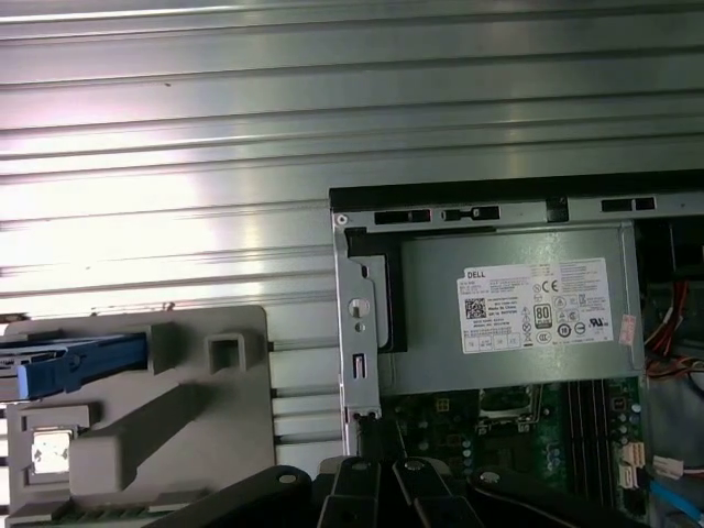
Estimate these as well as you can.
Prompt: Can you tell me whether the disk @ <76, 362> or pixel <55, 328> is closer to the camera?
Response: disk @ <76, 362>

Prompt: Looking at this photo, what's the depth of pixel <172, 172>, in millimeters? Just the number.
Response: 376

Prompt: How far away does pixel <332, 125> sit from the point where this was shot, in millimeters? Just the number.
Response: 381

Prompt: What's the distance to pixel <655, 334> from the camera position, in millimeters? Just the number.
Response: 325

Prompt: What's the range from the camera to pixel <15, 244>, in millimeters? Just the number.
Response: 370

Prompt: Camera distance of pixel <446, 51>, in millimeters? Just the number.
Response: 386

